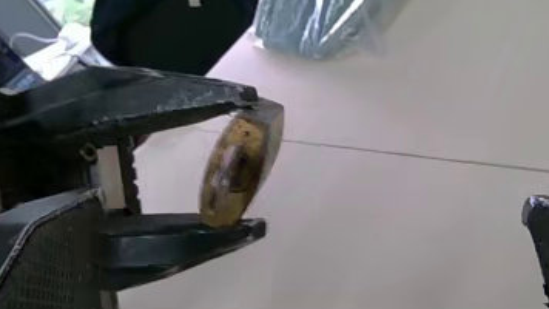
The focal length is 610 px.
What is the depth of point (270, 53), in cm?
62.5
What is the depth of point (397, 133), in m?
0.389
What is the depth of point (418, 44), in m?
0.459
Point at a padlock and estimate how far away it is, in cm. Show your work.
Location: (238, 166)
Endpoints: (207, 223), (272, 102)
Size in pixels = √((272 - 207)² + (223 - 102)²) = 137 px
Real size ≈ 3.0 cm
Depth = focal length · real size / size in pixels = 610 · 3.0 / 137 = 13.4 cm
